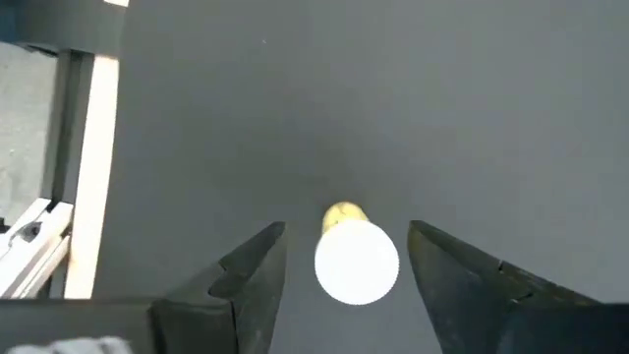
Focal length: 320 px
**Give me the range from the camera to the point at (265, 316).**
0.079 meters

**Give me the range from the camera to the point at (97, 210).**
0.169 meters

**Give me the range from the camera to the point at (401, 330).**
0.171 meters

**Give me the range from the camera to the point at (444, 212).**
0.164 meters

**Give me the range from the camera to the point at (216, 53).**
0.160 meters

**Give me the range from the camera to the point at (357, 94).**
0.160 meters

